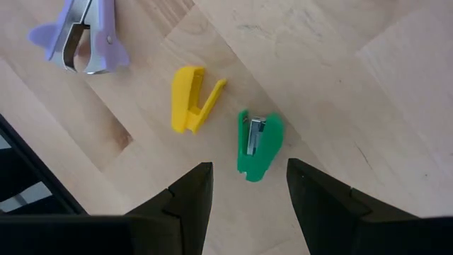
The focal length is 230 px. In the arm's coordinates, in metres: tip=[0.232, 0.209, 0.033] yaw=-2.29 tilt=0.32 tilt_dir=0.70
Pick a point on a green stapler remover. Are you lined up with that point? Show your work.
Green stapler remover: pixel (258, 144)
Where the gripper would land: (257, 152)
Error right in the picture ~ 0.000 m
Error up in the picture ~ 0.004 m
Picture right, in the arm's axes = (cos(yaw), sin(yaw)) = (cos(-2.29), sin(-2.29)) = (-0.659, -0.752)
Picture up, in the arm's axes = (-sin(yaw), cos(yaw)) = (0.752, -0.659)
Move = error right * picture right + error up * picture up = 0.000 * (-0.659, -0.752) + 0.004 * (0.752, -0.659) = (0.003, -0.003) m
Target = tip + move = (0.232, 0.209) + (0.003, -0.003) = (0.235, 0.206) m
Length of the move = sqrt(0.003**2 + (-0.003)**2) = 0.004 m
Lined up (within 0.02 m)? 0.004 < 0.02, so yes
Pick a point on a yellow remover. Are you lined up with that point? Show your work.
Yellow remover: pixel (192, 99)
Where the gripper would land: (257, 152)
Error right in the picture ~ -0.039 m
Error up in the picture ~ 0.027 m
Picture right, in the arm's axes = (cos(yaw), sin(yaw)) = (cos(-2.29), sin(-2.29)) = (-0.659, -0.752)
Picture up, in the arm's axes = (-sin(yaw), cos(yaw)) = (0.752, -0.659)
Move = error right * picture right + error up * picture up = -0.039 * (-0.659, -0.752) + 0.027 * (0.752, -0.659) = (0.046, 0.012) m
Target = tip + move = (0.232, 0.209) + (0.046, 0.012) = (0.278, 0.221) m
Length of the move = sqrt(0.046**2 + 0.012**2) = 0.048 m
Lined up (within 0.02 m)? 0.048 >= 0.02, so no
